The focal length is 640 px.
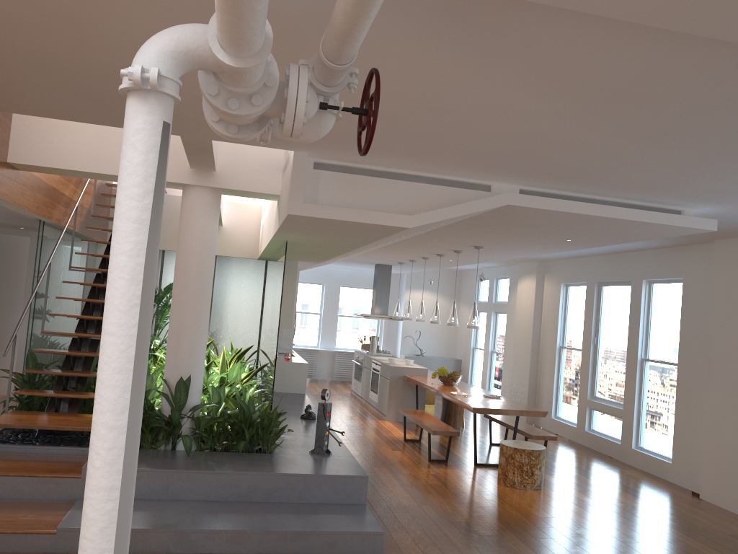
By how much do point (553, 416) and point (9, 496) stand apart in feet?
25.6

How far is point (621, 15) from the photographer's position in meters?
1.96

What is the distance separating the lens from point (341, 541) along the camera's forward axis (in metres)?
4.32

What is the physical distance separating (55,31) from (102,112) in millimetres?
1234

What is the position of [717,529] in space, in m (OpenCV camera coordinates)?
(3.06, 2.22, 5.61)

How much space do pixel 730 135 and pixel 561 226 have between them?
2346mm

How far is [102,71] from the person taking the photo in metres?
3.13

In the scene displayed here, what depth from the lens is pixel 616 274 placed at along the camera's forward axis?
8.70 metres

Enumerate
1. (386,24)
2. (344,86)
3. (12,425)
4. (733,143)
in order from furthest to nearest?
1. (12,425)
2. (733,143)
3. (386,24)
4. (344,86)

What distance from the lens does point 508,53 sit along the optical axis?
8.23ft

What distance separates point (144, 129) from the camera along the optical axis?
4.75 feet

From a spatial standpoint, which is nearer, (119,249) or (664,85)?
(119,249)

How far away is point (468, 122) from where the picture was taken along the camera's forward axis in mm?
3445

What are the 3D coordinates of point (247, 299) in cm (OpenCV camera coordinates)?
(-185, 33, 973)

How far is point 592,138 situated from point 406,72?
130 cm

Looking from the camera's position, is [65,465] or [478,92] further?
[65,465]

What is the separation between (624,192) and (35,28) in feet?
13.1

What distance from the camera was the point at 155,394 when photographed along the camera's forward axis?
5.99 meters

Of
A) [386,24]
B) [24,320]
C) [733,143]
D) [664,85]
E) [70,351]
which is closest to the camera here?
[386,24]

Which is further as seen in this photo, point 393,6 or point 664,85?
point 664,85

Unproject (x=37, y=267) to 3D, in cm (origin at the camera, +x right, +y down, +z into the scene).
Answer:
(-344, -10, 663)

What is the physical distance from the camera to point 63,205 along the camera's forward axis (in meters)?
6.82

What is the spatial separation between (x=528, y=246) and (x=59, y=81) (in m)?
5.23
